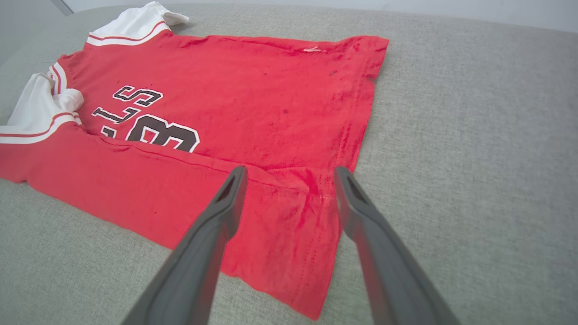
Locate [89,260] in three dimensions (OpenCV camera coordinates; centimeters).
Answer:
(-17.2, 8.8, 18.5)

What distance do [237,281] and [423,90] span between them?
22.8cm

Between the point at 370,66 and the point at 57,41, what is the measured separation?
58.0 centimetres

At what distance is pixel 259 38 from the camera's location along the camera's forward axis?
265mm

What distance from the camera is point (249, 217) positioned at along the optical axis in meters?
0.164

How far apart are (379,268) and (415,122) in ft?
0.537

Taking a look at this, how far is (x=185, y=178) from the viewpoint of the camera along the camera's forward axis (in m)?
0.192

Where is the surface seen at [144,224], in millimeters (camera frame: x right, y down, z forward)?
(-120, 54, 183)

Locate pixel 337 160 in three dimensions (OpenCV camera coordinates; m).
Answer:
(0.040, 0.000, 0.177)

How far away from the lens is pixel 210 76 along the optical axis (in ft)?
0.831

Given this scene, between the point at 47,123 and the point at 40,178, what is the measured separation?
0.071m

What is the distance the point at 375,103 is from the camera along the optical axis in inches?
8.05

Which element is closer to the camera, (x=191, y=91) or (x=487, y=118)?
(x=487, y=118)

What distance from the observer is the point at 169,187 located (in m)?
0.191

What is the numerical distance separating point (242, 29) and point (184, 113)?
0.159 metres

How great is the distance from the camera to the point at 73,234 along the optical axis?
19.7cm

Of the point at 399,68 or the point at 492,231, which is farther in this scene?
the point at 399,68

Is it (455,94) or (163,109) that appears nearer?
(455,94)

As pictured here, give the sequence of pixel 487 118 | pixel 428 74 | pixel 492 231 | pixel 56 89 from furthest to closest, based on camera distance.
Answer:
pixel 56 89, pixel 428 74, pixel 487 118, pixel 492 231

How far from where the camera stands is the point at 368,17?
0.937 ft

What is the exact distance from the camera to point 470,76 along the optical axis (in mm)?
207

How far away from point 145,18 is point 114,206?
0.986 ft

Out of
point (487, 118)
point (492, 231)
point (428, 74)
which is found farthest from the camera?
point (428, 74)
